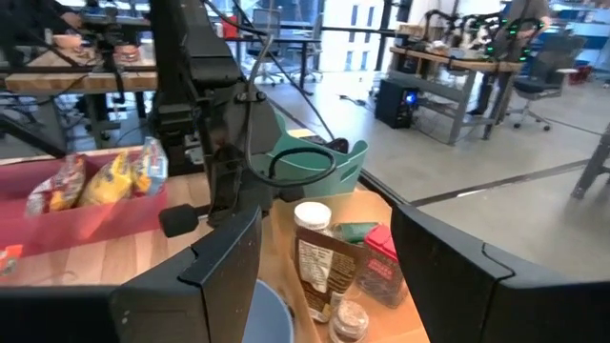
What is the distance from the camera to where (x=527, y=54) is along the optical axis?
11.535ft

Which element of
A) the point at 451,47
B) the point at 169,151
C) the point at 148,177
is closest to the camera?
the point at 148,177

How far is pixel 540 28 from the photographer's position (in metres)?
3.195

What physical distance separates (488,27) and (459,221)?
236.2cm

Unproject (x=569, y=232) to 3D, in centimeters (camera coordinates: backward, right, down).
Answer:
(-206.5, 178.3, 42.4)

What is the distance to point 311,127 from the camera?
348.5 cm

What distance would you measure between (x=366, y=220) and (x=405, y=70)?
367.1 centimetres

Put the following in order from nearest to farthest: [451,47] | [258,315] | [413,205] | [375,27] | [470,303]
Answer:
[470,303]
[258,315]
[413,205]
[451,47]
[375,27]

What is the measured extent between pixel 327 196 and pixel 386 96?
341.6cm

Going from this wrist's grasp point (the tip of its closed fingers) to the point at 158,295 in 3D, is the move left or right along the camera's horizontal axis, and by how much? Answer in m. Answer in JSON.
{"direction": "left", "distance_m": 0.032}

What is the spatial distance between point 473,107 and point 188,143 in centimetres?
365.3

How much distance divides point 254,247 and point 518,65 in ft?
13.076

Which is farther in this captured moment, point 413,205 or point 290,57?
point 290,57

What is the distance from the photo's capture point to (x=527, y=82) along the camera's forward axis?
3.783 m

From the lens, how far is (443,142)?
3.367m

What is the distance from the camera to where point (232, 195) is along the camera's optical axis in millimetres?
375

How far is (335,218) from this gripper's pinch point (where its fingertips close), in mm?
423

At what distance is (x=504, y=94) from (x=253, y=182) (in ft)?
12.852

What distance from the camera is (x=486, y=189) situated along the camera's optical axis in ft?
8.255

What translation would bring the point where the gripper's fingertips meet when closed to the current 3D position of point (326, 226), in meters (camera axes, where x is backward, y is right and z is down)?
(-0.279, 0.018, 0.053)

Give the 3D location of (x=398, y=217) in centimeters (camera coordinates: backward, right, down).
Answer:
(-11.0, 3.4, 1.7)

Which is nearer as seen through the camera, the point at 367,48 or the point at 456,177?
the point at 456,177

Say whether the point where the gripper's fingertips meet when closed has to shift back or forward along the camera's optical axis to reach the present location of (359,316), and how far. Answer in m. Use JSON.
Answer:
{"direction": "forward", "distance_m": 0.217}

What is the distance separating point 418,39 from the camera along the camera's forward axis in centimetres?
370.6

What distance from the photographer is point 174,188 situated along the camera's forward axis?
2.036ft

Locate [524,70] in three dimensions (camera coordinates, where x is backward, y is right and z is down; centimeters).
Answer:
(-394.8, 283.4, -126.7)
